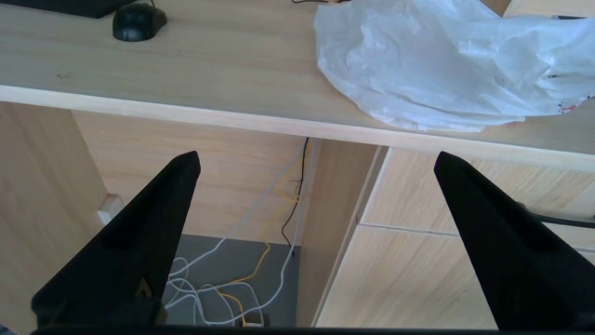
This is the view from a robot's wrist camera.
Prompt: Estimate how far from the lens the counter at pixel (186, 65) is. A rough figure will do.
Response: The counter at pixel (186, 65) appears at a camera distance of 0.38 m.

Prompt: Distance of point (272, 255) from the lens? A rough figure will do.
Response: The distance between the lens and point (272, 255) is 1.21 m.

Prompt: Is point (188, 180) or is point (350, 241) the farther one from the camera?
Response: Measured from the camera, the farther of point (188, 180) and point (350, 241) is point (350, 241).

Prompt: From where the camera is, is point (490, 287) the more distant one compared to point (76, 45)?
Response: no

Prompt: Quick one: point (424, 68) nearer the lens than point (105, 15)?
Response: yes

Prompt: How much is the distance from the counter at pixel (186, 65) to point (424, 68)? A rough figure will do.
Response: Between the counter at pixel (186, 65) and point (424, 68), the distance is 0.28 m.

